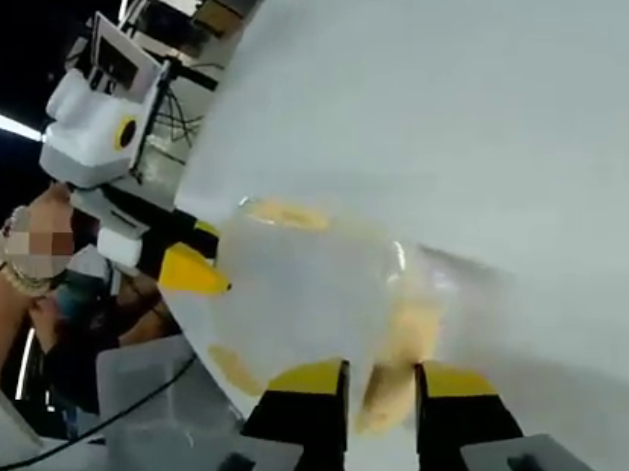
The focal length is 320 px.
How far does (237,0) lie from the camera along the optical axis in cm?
382.2

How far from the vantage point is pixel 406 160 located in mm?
223

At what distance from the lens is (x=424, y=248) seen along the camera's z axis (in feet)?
0.65

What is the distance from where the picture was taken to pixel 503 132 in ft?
0.55

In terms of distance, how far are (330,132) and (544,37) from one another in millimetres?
211

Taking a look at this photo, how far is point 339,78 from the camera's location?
317 millimetres

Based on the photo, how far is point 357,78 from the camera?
0.963 ft

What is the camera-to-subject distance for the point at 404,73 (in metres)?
0.24

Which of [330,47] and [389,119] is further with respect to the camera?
[330,47]

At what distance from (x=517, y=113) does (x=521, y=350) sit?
0.14 metres

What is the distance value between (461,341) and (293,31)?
521 millimetres

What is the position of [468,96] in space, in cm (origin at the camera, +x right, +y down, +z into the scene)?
(10.5, -9.9, 19.2)

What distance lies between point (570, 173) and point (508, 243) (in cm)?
5.4

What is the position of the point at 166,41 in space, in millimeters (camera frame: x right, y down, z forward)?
(-2498, -2935, 4021)

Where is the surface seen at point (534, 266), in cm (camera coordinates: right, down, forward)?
(11.4, 1.8, 14.0)

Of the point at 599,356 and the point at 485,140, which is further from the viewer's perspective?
the point at 485,140

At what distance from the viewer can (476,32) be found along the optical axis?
195 millimetres

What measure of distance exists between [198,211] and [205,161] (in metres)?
0.11

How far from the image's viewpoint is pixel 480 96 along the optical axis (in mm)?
185

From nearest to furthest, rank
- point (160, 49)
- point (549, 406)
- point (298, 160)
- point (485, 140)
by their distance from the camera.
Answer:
point (549, 406) → point (485, 140) → point (298, 160) → point (160, 49)

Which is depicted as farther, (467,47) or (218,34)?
(218,34)

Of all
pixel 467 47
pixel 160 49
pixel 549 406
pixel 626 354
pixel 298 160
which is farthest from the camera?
pixel 160 49
